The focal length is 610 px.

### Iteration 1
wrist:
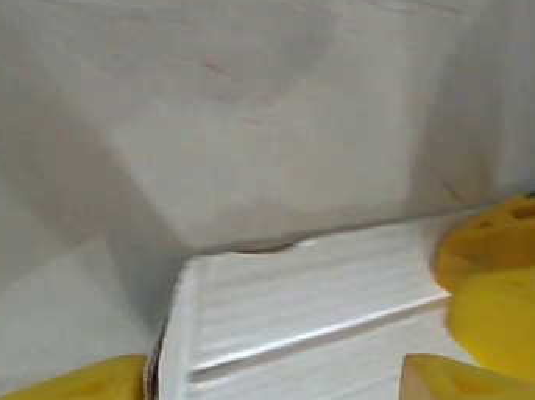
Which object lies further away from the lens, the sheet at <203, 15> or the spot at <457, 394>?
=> The sheet at <203, 15>.
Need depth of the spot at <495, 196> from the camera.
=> 18.9 cm.
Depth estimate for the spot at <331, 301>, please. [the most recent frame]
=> 15.7 cm.

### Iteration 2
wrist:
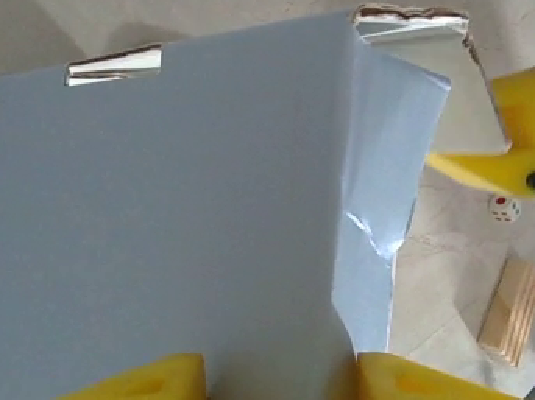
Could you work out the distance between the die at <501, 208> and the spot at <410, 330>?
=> 10.3 cm.
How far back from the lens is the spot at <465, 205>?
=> 34.7 cm.
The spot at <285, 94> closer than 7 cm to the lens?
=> Nope.
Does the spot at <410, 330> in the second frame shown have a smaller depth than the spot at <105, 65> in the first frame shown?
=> Nope.

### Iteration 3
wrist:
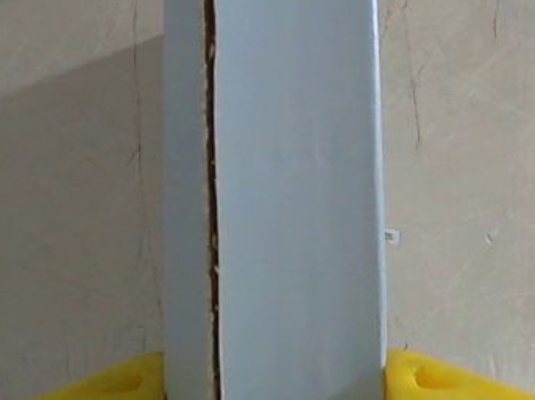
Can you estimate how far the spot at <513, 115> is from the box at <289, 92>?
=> 16.8 cm.
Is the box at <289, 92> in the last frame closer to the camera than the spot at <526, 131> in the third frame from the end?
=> Yep.
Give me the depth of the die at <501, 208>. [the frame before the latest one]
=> 36.8 cm.

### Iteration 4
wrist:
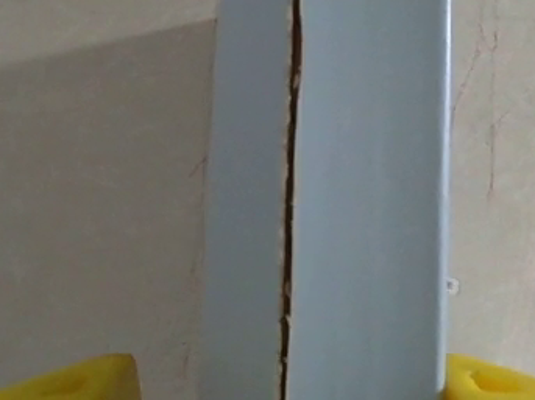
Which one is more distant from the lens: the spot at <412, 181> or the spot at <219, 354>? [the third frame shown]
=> The spot at <412, 181>.
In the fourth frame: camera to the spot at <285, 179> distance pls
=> 7.7 cm.
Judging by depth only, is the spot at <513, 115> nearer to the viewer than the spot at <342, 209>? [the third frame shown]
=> Nope.
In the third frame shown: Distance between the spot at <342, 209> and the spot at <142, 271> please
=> 14.5 cm.
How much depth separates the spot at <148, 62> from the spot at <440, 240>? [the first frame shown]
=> 7.0 cm.
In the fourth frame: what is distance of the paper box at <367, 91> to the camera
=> 7.8 cm.
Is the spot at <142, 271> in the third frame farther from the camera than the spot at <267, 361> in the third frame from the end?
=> Yep.
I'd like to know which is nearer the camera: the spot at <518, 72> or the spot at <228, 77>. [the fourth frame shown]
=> The spot at <228, 77>.
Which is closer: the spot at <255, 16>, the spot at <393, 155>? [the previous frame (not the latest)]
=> The spot at <255, 16>.
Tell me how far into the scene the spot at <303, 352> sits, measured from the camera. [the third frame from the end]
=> 8.2 cm.
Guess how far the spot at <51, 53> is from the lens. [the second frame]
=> 18.4 cm.
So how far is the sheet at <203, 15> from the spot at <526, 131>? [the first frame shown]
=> 12.2 cm.
